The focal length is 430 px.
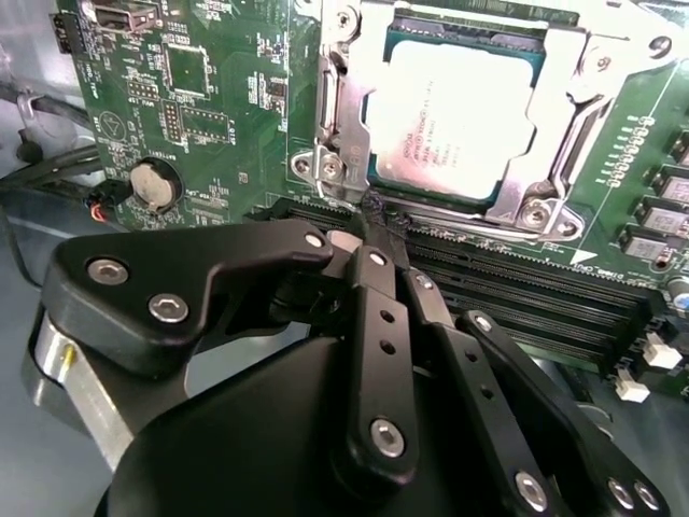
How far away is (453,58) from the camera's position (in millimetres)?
115

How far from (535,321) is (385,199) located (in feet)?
0.250

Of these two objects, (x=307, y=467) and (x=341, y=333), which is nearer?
(x=307, y=467)

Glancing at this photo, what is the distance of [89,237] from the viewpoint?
0.249 feet

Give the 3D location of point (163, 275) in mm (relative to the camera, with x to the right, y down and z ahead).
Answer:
(-32, 3, 76)

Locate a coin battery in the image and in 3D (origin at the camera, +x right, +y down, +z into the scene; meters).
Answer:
[154,186], at (-0.079, -0.029, 0.179)

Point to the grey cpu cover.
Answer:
[554,129]

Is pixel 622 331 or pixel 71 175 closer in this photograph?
pixel 622 331

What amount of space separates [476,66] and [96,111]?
14.9 cm

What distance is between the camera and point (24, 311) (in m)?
0.176

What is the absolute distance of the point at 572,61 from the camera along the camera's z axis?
0.109m

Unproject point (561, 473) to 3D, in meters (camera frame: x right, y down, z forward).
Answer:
(0.044, 0.044, 0.086)

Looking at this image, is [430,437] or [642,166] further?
[642,166]

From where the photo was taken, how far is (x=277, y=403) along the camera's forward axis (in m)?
0.068

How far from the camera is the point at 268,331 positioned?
0.108m

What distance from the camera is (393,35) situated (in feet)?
0.385

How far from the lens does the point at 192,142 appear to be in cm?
16.7

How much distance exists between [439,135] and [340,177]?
0.123 feet

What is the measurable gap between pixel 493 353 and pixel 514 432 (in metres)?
0.035
